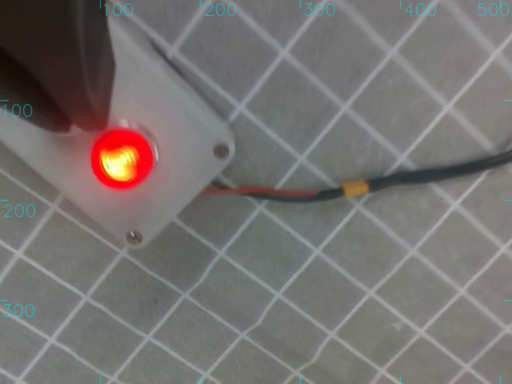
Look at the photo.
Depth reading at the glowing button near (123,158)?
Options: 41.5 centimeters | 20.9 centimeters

20.9 centimeters

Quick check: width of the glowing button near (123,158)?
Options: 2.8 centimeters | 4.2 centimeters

2.8 centimeters

